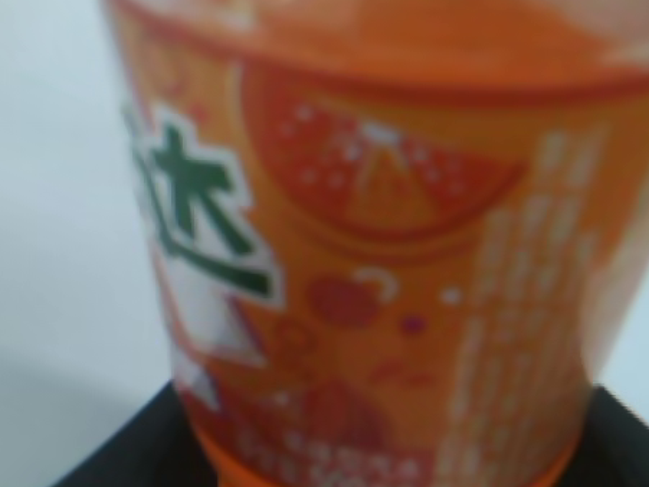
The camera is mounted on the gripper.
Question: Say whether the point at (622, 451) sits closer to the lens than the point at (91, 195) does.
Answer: Yes.

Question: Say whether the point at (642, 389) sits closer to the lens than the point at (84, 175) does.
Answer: Yes.

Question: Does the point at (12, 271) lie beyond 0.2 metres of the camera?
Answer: Yes.

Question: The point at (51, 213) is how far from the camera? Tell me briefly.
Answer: It's about 0.265 metres away.

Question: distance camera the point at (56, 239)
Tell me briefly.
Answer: Approximately 0.257 metres.

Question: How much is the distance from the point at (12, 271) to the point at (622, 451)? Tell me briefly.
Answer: It's about 0.213 metres.

